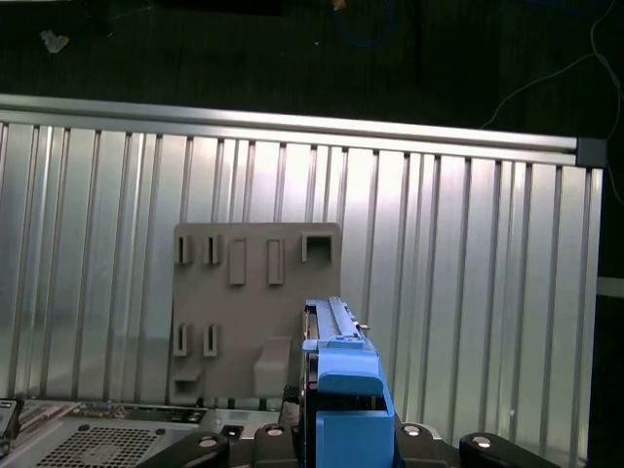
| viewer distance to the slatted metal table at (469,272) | 19.3 inches |
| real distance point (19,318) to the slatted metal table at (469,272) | 22.6 inches |
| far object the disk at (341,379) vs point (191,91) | Point (191,91) |
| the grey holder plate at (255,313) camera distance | 18.7 inches |
